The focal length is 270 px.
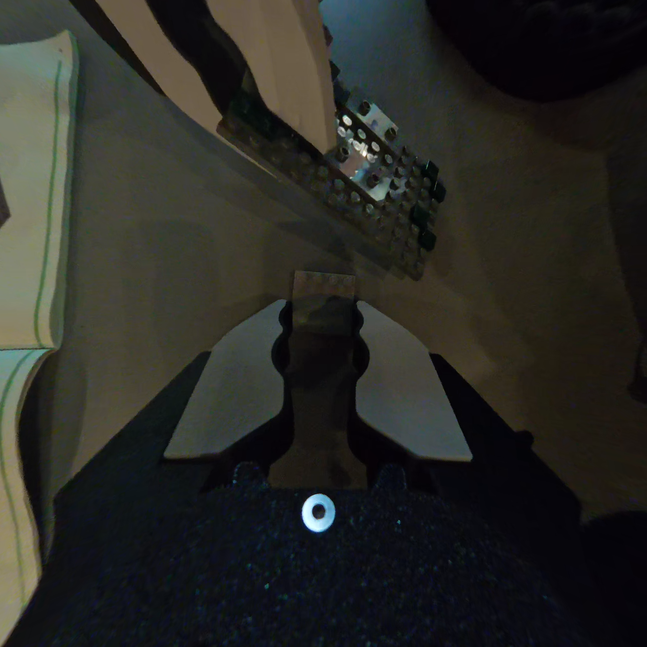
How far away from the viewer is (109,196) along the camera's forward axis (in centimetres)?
16.6

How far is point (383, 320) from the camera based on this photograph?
0.361 feet

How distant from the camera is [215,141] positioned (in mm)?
163

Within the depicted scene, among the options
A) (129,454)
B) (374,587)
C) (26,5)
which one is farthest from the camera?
(26,5)

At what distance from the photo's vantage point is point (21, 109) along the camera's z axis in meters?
0.173

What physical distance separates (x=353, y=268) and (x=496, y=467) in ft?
0.365

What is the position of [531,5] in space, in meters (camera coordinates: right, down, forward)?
(0.103, -0.158, 0.135)

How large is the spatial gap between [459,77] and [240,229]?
15.1cm

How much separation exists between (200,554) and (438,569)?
0.038 m

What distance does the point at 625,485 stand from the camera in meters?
0.129

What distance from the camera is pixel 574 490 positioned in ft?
0.429

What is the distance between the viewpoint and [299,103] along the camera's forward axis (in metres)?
0.083

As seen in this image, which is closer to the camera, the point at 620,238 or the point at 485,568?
the point at 485,568

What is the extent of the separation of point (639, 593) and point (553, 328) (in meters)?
0.111

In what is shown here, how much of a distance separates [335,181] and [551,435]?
156mm

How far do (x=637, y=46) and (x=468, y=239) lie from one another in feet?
0.397

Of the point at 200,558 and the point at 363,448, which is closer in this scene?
the point at 200,558

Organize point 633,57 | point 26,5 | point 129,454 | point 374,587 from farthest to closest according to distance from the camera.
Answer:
point 26,5, point 633,57, point 129,454, point 374,587

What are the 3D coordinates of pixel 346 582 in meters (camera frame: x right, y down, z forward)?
(0.003, 0.039, 0.042)

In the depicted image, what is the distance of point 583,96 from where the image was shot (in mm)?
148

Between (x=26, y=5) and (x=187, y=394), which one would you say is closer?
(x=187, y=394)

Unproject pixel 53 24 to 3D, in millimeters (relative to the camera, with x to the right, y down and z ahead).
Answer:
(-177, -197, 180)

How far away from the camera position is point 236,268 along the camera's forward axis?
156 millimetres
